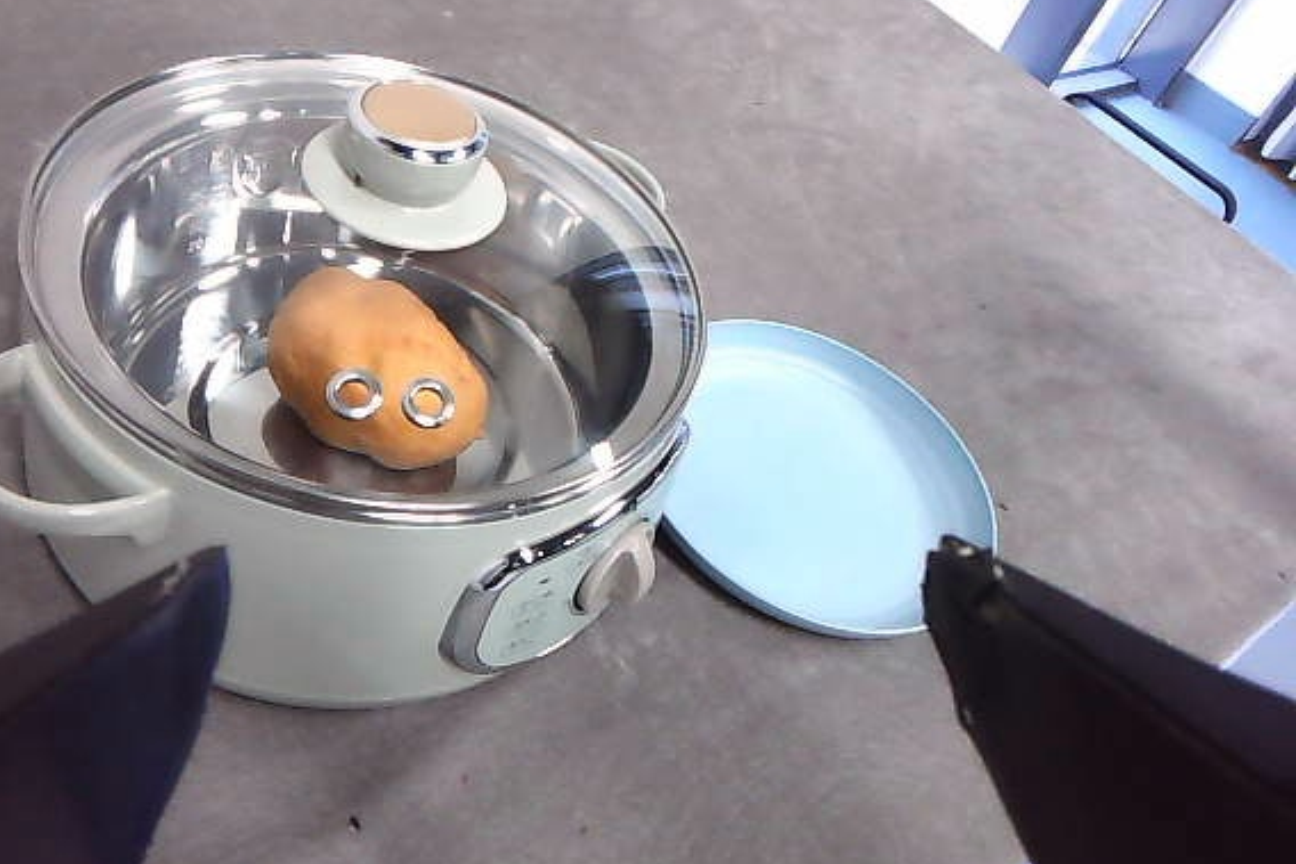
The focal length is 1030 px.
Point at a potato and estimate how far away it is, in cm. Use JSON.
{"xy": [377, 368], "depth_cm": 38.4}
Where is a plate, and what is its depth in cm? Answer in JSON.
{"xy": [829, 482], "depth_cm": 54.7}
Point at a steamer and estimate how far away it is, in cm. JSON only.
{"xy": [341, 591], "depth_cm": 31.5}
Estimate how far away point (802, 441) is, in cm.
56.2
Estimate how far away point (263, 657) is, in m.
0.344
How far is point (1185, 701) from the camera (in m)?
0.089
